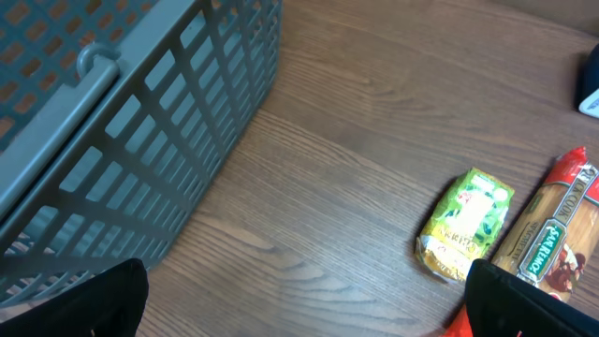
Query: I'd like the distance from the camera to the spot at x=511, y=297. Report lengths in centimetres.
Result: The depth of the spot at x=511, y=297 is 7.1 cm.
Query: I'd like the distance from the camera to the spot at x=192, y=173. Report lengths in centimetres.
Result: The depth of the spot at x=192, y=173 is 30.4 cm.
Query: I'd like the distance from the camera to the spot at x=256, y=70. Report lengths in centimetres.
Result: The depth of the spot at x=256, y=70 is 33.1 cm.
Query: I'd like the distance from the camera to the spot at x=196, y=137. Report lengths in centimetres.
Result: The depth of the spot at x=196, y=137 is 27.0 cm.
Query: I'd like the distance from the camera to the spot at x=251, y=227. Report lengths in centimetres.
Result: The depth of the spot at x=251, y=227 is 38.3 cm.
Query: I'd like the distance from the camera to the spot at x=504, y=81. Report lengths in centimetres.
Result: The depth of the spot at x=504, y=81 is 46.3 cm.
